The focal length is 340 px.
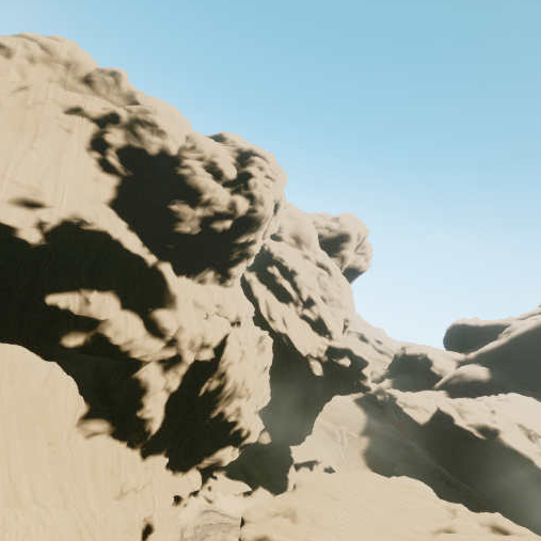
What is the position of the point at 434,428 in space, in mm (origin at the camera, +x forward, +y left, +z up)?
(53769, -26147, -25225)

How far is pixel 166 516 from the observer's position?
28267mm

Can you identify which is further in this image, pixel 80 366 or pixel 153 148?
pixel 153 148

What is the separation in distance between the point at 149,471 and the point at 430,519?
73.8 feet

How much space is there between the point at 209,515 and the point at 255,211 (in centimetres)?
3054

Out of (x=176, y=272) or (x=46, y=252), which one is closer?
(x=46, y=252)

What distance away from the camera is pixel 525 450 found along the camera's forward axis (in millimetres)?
45901

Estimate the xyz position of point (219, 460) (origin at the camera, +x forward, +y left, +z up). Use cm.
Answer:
(3359, 512, -1893)

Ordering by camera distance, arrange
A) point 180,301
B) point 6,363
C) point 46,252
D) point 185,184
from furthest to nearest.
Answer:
point 185,184, point 180,301, point 46,252, point 6,363

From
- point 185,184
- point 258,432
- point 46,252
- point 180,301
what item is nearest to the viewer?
point 46,252

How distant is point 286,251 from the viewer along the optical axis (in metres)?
62.5

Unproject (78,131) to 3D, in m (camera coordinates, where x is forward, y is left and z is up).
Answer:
(32.42, 18.05, 12.98)

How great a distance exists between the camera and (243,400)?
34886mm

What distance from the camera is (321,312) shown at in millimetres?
57077

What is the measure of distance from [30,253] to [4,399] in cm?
1179

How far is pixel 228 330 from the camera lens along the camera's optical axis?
3393 cm

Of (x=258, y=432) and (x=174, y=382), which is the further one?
(x=258, y=432)

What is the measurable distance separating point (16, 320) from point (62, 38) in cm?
2926

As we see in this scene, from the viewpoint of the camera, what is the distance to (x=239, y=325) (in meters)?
37.2

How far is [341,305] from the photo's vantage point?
6048 centimetres

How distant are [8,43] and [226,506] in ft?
166

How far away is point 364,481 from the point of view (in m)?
31.0

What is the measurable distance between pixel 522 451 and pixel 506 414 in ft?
23.2
